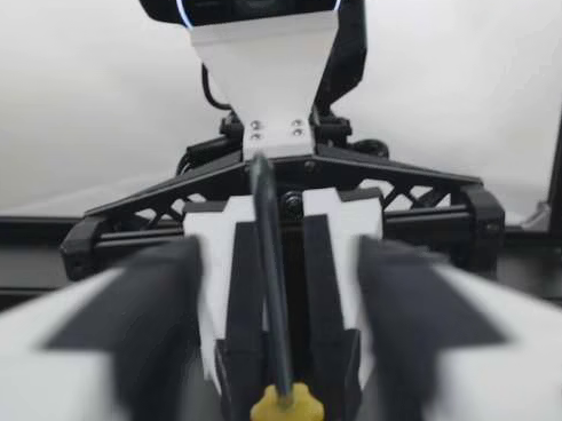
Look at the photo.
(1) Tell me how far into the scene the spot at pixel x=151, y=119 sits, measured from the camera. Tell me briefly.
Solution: Somewhere near 82.5 centimeters.
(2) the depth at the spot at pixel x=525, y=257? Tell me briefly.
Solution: Estimated at 76.6 centimeters.
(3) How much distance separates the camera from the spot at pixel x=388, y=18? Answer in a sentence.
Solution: It's roughly 77.8 centimeters from the lens.
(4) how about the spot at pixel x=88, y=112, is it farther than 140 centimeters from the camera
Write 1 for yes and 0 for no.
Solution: 0
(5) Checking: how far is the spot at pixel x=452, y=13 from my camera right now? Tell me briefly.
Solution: 76.8 centimeters.
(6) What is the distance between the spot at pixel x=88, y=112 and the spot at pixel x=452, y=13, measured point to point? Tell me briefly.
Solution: Looks like 40.9 centimeters.
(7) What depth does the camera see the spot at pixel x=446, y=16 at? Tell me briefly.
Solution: About 77.1 centimeters from the camera.
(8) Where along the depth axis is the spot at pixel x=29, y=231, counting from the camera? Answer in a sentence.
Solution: The depth is 80.1 centimeters.
